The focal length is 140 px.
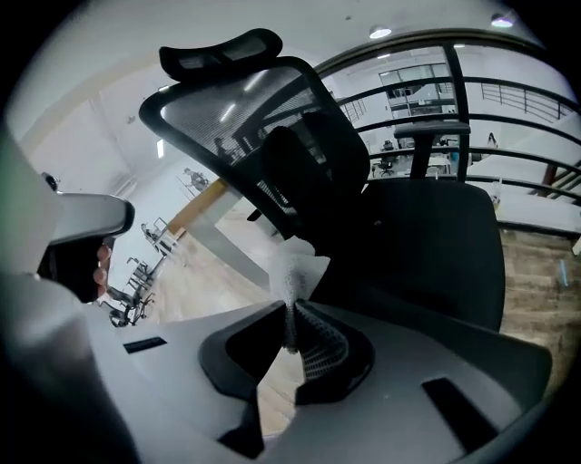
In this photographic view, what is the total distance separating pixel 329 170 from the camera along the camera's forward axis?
1.074ft

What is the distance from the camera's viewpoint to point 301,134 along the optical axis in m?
0.28

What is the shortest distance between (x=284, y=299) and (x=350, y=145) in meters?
0.45

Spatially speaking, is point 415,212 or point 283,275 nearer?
point 283,275

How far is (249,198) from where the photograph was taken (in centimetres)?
23.2

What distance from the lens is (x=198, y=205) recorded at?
9.59 inches

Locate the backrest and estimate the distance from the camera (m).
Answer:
(271,137), 0.248 m

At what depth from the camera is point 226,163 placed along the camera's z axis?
0.21 metres

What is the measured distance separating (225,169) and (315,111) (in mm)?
296

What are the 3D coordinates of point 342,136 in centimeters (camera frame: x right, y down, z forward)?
(14.9, -28.6, 34.1)

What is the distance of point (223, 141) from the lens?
211 millimetres

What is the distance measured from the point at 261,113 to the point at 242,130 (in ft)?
0.22

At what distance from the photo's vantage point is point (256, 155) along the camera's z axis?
0.24 m

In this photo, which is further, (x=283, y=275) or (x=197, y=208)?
(x=197, y=208)

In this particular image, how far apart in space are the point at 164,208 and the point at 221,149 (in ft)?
17.28

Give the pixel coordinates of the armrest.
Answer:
(435, 130)

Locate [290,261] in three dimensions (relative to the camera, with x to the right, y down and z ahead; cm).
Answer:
(-0.2, 2.8, 13.0)

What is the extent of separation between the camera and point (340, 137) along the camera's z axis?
0.34m

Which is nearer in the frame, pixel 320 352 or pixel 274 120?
pixel 320 352
